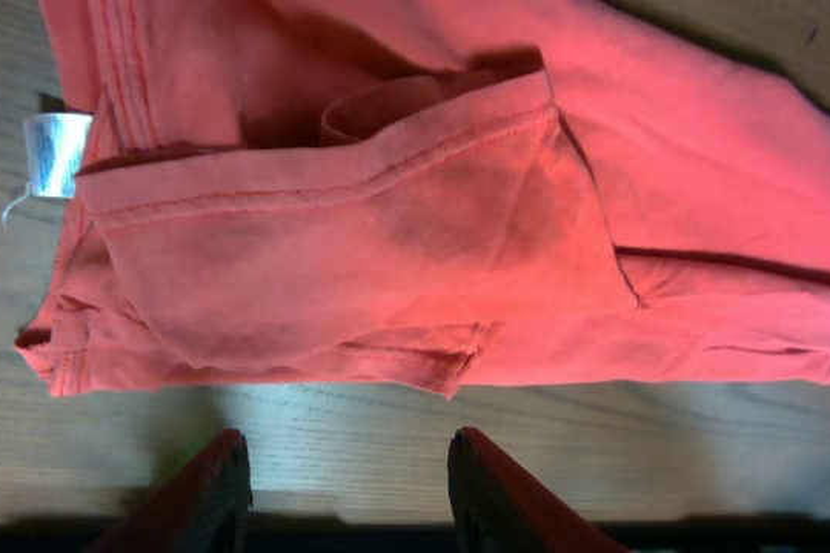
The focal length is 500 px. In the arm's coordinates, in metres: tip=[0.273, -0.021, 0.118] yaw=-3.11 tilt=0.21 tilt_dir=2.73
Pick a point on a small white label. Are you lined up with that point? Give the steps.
Small white label: pixel (57, 131)
Going straight down, the gripper lands at: (294, 225)
Gap right in the image ≈ -0.079 m
Gap up in the image ≈ 0.031 m
Image right, in the arm's axes = (cos(yaw), sin(yaw)) = (cos(-3.11), sin(-3.11)) = (-1.000, -0.032)
Image up, in the arm's axes = (-sin(yaw), cos(yaw)) = (0.032, -1.000)
Move = gap right × image right + gap up × image up = -0.079 × (-1.000, -0.032) + 0.031 × (0.032, -1.000) = (0.080, -0.028) m
Goal = tip + move = (0.273, -0.021) + (0.080, -0.028) = (0.353, -0.049) m
Length of the move = √(0.080² + (-0.028)²) = 0.085 m
Lined up (within 0.02 m)? 0.085 ≥ 0.02, so no
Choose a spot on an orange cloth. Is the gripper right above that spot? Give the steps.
Orange cloth: pixel (440, 194)
Going straight down, the gripper lands at: (294, 225)
Gap right in the image ≈ 0.054 m
Gap up in the image ≈ 0.008 m
Image right, in the arm's axes = (cos(yaw), sin(yaw)) = (cos(-3.11), sin(-3.11)) = (-1.000, -0.032)
Image up, in the arm's axes = (-sin(yaw), cos(yaw)) = (0.032, -1.000)
Move = gap right × image right + gap up × image up = 0.054 × (-1.000, -0.032) + 0.008 × (0.032, -1.000) = (-0.054, -0.010) m
Goal = tip + move = (0.273, -0.021) + (-0.054, -0.010) = (0.219, -0.031) m
Length of the move = √((-0.054)² + (-0.010)²) = 0.055 m
Lined up (within 0.02 m)? 0.055 ≥ 0.02, so no
